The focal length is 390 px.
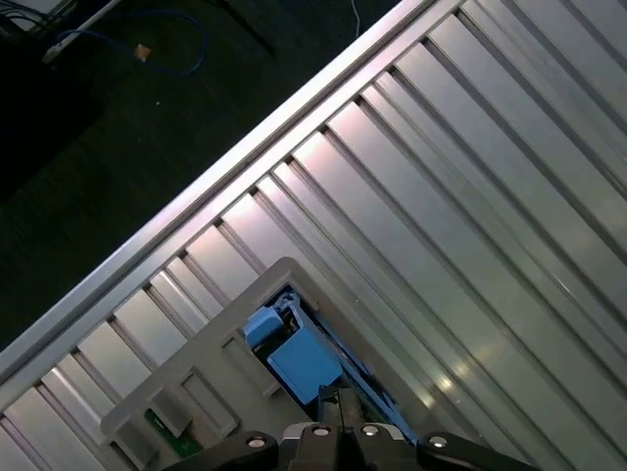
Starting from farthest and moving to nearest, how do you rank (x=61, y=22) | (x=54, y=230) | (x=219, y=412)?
1. (x=54, y=230)
2. (x=61, y=22)
3. (x=219, y=412)

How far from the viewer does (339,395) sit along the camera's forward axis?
0.484 ft

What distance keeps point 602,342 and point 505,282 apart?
99 mm

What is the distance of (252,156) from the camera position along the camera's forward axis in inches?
13.00

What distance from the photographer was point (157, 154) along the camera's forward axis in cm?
112.4

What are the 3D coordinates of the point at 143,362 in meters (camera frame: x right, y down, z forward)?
(-0.140, 0.101, 0.317)

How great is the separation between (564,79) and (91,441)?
0.504 metres

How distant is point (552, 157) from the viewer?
33.1 cm

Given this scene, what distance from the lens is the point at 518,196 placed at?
1.082ft

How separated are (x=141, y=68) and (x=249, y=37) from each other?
0.334 meters

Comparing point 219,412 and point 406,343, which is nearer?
point 219,412

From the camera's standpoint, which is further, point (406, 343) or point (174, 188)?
point (174, 188)

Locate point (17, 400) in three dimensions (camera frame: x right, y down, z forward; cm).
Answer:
(-24.2, 13.1, 31.2)

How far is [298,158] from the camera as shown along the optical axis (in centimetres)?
32.8

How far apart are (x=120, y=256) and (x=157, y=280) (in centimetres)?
3.6

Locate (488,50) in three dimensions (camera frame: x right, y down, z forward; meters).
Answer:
(0.153, -0.166, 0.336)

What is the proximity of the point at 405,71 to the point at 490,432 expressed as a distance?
12.38 inches

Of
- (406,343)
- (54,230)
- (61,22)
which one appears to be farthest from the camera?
(54,230)

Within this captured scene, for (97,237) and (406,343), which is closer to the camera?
(406,343)

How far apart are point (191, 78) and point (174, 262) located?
0.994 metres

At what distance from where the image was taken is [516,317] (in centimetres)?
32.6

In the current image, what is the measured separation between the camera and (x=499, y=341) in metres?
0.325

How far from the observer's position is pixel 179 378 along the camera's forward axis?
0.301 meters
